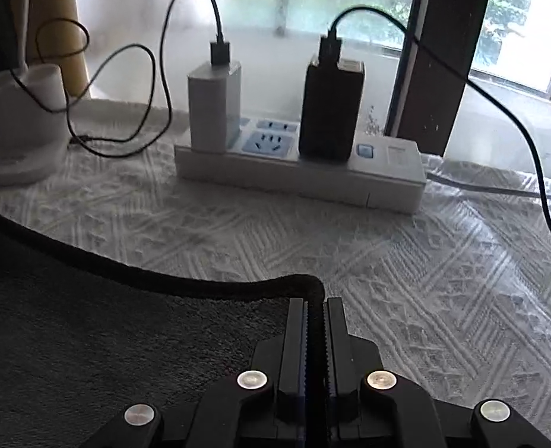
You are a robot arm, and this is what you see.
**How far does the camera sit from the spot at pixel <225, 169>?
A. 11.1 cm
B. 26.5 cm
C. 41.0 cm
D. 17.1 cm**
B. 26.5 cm

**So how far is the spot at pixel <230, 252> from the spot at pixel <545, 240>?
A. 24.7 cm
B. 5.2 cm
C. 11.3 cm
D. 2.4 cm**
A. 24.7 cm

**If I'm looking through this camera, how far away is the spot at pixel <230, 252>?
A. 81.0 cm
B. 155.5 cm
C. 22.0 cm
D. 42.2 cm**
C. 22.0 cm

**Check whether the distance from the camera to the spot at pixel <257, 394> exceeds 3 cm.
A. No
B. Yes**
B. Yes

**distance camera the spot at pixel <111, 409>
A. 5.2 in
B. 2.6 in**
A. 5.2 in

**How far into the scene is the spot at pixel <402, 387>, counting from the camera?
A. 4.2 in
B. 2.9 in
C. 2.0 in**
B. 2.9 in

